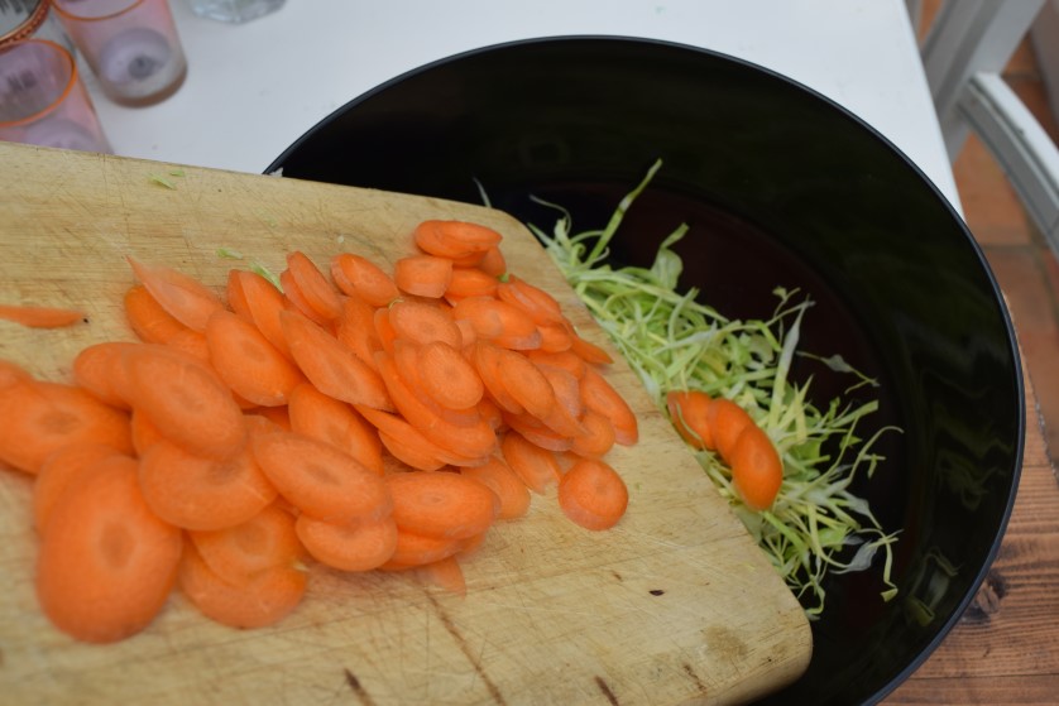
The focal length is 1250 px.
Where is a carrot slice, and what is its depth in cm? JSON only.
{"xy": [105, 556], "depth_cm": 30.2}
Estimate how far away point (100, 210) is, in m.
0.37
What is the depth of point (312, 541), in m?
0.33
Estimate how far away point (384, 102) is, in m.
0.45
